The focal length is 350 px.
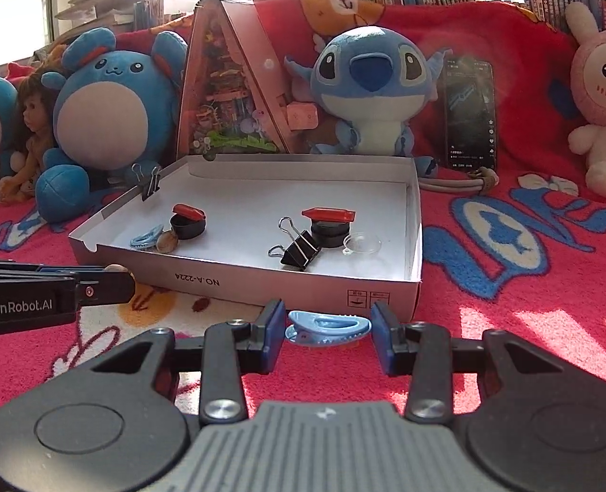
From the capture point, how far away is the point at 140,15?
46.0 cm

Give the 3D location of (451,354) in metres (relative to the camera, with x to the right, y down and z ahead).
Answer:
(0.035, 0.027, 0.078)

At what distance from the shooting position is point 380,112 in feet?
1.246

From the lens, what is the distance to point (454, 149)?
437mm

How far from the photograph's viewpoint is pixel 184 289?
25.9 cm

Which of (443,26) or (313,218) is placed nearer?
(313,218)

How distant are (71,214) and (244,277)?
11.72 inches

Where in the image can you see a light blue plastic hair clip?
(328,327)

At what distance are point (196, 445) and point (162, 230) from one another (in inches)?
12.77

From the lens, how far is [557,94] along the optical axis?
1.290 feet

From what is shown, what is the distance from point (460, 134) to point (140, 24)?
543 millimetres

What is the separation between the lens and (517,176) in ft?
1.332

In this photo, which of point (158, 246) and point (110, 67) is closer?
point (158, 246)

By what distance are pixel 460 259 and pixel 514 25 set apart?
0.366 meters

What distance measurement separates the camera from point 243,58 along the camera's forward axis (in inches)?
14.59

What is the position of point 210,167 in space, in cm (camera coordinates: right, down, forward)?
(-12.4, -10.3, 45.5)

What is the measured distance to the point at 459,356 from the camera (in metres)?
0.084

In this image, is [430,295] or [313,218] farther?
[313,218]
